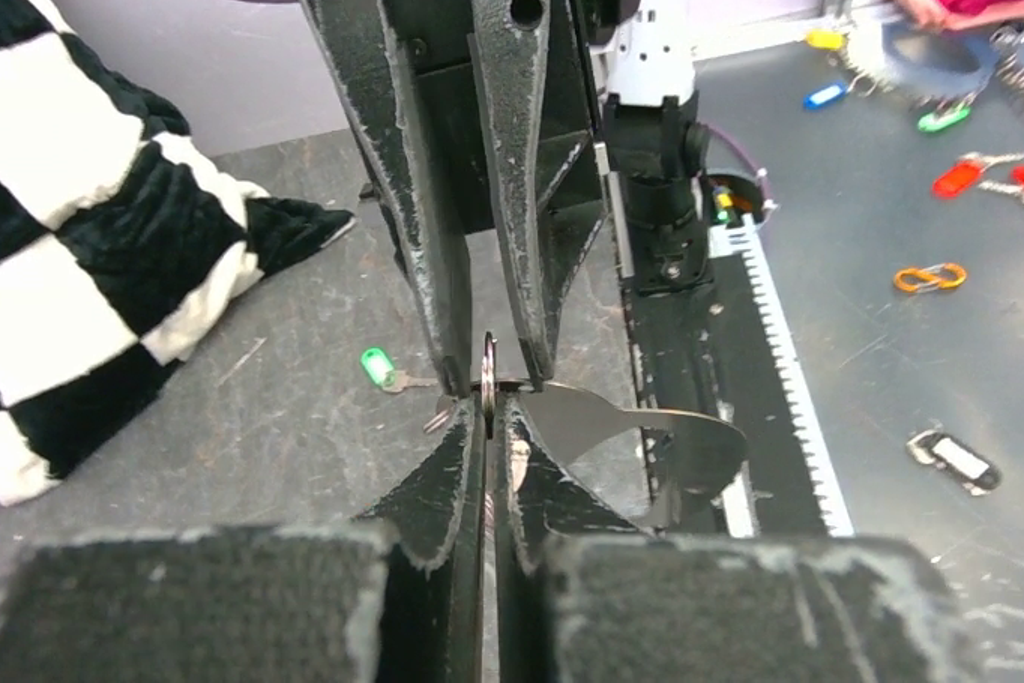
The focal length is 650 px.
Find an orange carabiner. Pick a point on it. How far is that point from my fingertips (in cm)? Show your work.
Where the fingertips would meet: pixel (489, 406), depth ≈ 14.9 cm
Orange carabiner: pixel (915, 278), depth ≈ 54.1 cm
Ahead = object depth - fingertip depth = 54.1 - 14.9 = 39.2 cm
Right of the fingertips ≈ 35.3 cm
Down from the fingertips ≈ -5.8 cm
Total distance = √(ahead² + right² + down²) = √(39.2² + 35.3² + (-5.8)²) = 53.1 cm
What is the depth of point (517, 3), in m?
0.14
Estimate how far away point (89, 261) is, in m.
0.58
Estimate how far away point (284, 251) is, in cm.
72.5
